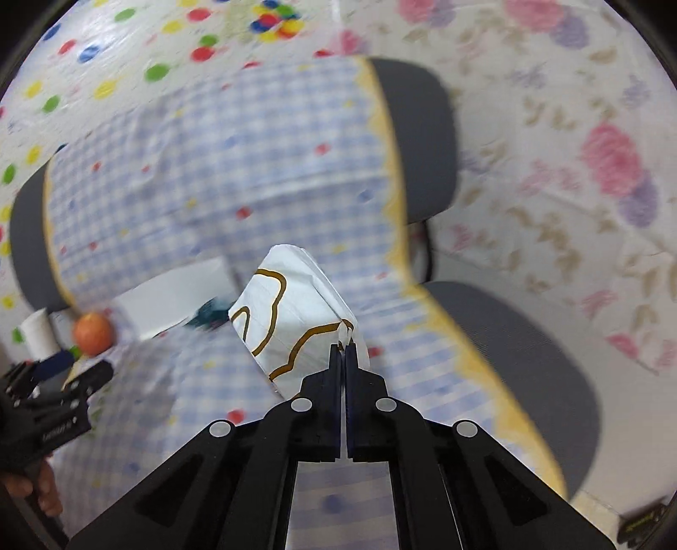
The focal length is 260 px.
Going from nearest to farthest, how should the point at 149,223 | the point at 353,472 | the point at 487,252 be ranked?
the point at 353,472 → the point at 149,223 → the point at 487,252

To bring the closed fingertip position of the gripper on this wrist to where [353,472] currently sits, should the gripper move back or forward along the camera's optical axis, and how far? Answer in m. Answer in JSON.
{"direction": "forward", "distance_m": 0.025}

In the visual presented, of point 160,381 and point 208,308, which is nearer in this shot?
point 160,381

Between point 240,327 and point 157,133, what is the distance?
0.995 ft

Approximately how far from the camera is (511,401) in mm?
179

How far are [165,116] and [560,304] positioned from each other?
691 millimetres

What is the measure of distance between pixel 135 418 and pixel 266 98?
40.7 cm

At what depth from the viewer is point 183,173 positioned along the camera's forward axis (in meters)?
0.270

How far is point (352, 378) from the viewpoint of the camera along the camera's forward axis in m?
0.096

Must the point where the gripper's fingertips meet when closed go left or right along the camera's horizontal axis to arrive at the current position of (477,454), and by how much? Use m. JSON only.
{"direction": "right", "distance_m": 0.036}

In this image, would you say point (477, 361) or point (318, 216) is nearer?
point (477, 361)

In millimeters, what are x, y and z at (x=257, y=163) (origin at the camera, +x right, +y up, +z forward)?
(-105, 157, 290)

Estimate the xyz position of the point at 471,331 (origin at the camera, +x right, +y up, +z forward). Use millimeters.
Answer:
(146, -48, 263)

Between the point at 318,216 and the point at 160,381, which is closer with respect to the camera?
the point at 160,381

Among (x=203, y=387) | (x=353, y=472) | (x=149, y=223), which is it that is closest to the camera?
(x=353, y=472)

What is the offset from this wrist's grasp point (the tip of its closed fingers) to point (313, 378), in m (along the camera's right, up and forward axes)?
(-0.012, 0.002, -0.032)

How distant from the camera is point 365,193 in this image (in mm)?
331

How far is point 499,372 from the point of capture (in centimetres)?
20.9

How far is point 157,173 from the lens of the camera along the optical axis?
0.841 feet

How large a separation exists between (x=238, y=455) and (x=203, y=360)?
22.5cm

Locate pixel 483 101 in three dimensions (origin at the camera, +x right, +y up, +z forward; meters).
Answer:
(0.246, 0.325, 0.315)

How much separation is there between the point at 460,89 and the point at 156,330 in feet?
2.184

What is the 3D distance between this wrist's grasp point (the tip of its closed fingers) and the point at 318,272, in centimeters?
6.4

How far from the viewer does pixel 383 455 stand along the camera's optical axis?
65 millimetres

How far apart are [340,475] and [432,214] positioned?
34.8 cm

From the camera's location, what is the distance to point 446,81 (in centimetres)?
34.8

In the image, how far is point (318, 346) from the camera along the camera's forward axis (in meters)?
0.139
